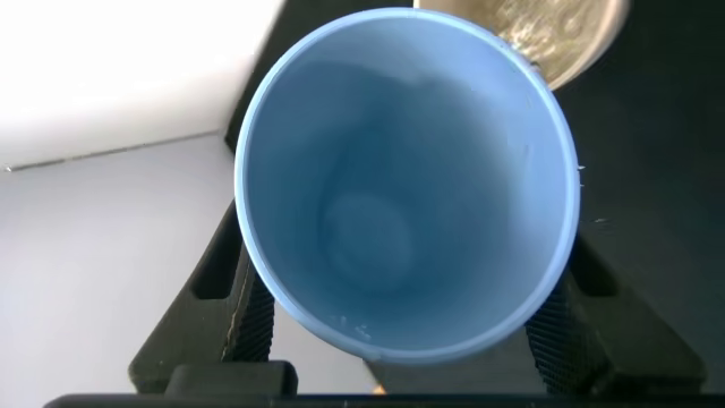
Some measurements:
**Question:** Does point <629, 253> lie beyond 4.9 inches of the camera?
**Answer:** yes

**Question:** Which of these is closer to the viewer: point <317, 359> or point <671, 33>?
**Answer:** point <671, 33>

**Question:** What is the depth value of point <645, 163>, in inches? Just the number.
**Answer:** 8.2

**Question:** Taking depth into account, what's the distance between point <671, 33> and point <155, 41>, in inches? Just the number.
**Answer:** 14.9

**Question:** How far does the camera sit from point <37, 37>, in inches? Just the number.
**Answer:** 10.9

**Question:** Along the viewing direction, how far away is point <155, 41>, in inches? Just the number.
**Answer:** 13.1

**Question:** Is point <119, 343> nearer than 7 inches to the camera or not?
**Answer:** no

